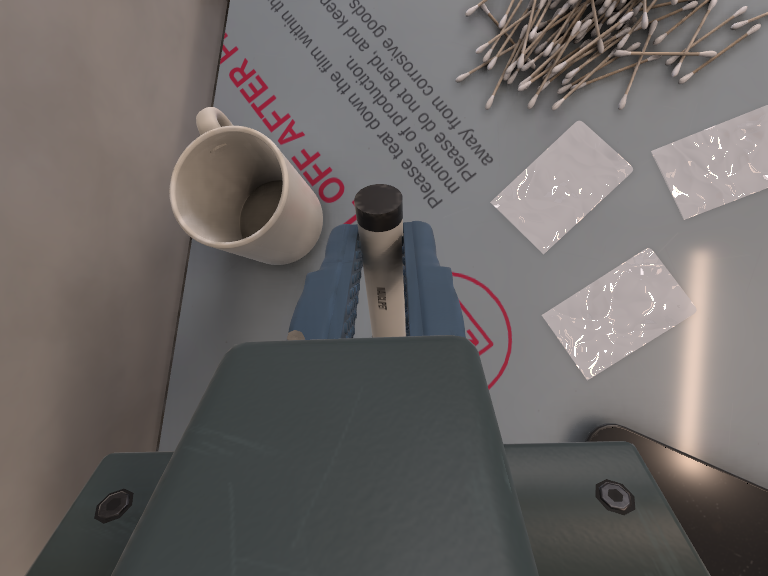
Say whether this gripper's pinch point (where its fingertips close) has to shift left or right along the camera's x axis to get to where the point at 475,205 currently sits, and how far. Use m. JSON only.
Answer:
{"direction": "right", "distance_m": 0.076}

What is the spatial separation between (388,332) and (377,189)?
0.07m

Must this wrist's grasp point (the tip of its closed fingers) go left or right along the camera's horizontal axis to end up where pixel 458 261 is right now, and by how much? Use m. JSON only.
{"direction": "right", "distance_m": 0.061}

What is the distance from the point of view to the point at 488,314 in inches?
13.14

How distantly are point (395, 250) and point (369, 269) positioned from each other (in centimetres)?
1.5

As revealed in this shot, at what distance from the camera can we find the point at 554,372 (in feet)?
1.06

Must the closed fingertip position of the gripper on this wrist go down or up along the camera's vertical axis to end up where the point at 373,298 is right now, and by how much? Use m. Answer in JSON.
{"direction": "down", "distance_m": 0.023}

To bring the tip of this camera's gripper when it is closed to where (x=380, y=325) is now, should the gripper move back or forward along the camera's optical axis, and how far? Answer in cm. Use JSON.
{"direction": "forward", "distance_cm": 2.6}

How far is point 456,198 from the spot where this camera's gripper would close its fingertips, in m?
0.20

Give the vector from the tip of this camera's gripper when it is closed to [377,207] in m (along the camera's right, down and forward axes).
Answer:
(-0.001, -0.009, -0.023)

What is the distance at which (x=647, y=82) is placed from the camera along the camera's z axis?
335 millimetres

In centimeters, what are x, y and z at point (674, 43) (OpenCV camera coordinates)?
(23.2, -19.5, 33.5)

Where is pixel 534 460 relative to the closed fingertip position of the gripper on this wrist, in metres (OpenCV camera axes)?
(0.022, 0.043, -0.108)

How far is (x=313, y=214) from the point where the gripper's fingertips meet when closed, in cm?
16.7

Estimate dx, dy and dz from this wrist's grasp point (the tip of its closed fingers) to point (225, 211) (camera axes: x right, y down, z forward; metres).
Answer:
(-0.125, -0.043, 0.166)

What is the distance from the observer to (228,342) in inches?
14.04

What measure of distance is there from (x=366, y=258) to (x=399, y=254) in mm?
13

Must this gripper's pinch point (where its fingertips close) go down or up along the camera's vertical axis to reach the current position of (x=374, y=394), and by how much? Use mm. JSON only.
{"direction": "down", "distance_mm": 29}

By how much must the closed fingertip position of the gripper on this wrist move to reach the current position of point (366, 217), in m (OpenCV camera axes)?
(-0.005, -0.006, -0.023)

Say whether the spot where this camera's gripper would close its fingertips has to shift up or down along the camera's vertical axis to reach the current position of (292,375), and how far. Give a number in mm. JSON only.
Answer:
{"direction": "down", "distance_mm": 28}
